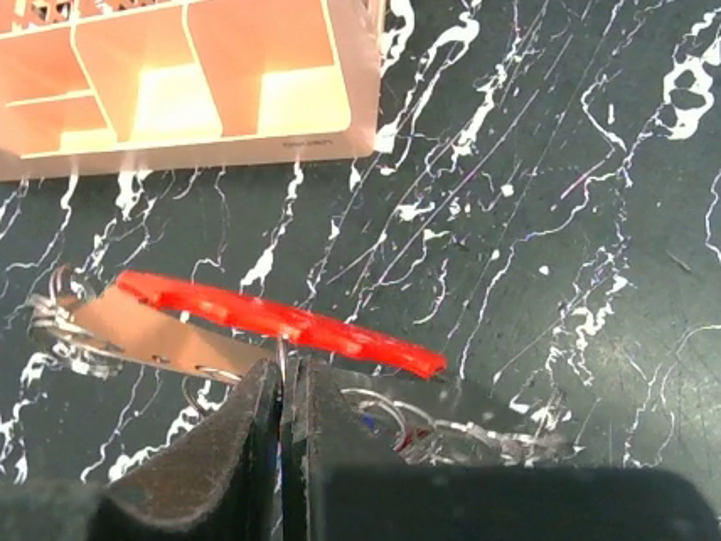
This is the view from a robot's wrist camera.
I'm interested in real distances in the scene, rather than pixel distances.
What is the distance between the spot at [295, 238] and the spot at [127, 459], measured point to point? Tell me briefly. approx 182 mm
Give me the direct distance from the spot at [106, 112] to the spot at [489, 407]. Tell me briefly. Straight line: 290 mm.
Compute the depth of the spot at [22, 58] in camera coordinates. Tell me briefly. 421 mm or so.
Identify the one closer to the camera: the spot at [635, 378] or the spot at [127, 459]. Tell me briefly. the spot at [635, 378]
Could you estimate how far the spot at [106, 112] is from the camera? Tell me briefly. It's 410 mm away.
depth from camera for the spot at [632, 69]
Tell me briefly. Close to 358 mm.
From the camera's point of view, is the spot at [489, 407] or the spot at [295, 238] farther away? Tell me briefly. the spot at [295, 238]
